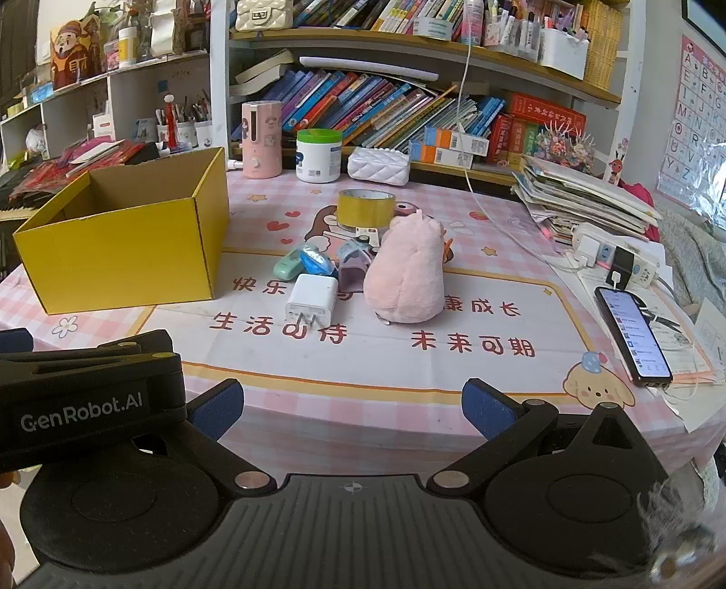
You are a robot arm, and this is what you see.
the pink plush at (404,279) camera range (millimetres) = 304
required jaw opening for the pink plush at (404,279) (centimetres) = 6.8
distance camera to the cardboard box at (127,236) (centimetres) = 28.0
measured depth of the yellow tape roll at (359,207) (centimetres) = 46.8
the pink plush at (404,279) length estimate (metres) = 0.104
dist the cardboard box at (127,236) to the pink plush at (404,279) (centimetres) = 27.6
